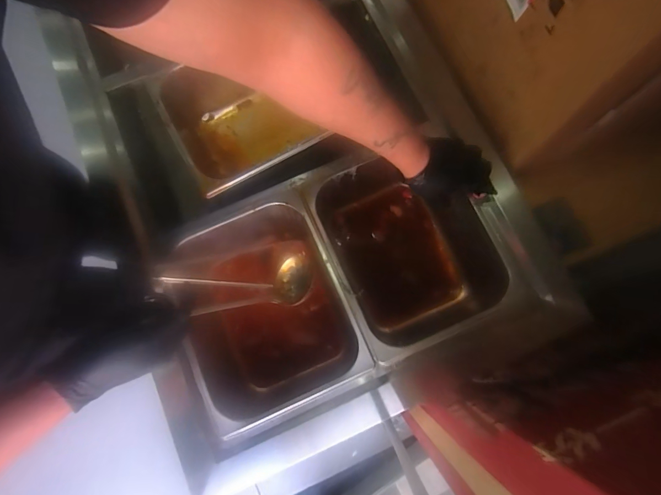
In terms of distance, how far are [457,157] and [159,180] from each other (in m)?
0.573

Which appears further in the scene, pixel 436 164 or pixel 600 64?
pixel 436 164

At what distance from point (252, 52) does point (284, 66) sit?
34mm

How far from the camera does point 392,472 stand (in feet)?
3.674

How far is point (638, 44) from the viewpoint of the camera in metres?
0.346

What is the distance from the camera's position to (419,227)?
714 mm

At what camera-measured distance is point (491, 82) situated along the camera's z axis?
57.7 cm

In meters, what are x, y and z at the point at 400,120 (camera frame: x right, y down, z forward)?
(0.082, -0.149, 0.416)

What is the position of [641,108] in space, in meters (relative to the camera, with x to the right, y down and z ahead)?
(0.493, -0.221, 0.564)

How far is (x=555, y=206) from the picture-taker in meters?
0.610

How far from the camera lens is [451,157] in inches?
20.77

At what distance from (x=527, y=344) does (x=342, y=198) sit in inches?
15.82

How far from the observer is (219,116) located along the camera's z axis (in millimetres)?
773

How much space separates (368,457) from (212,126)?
3.673 feet

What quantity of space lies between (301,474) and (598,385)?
106.5 cm

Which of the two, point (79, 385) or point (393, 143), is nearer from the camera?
point (79, 385)

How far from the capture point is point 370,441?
1223mm

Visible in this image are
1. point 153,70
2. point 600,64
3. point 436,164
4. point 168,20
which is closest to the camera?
point 168,20

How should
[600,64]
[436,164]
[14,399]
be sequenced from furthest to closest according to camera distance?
[436,164] → [600,64] → [14,399]

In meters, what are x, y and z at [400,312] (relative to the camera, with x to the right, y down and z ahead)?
(0.131, 0.121, 0.666)

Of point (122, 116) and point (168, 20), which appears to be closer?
point (168, 20)

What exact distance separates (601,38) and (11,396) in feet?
2.240

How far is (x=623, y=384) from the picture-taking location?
1.454 ft
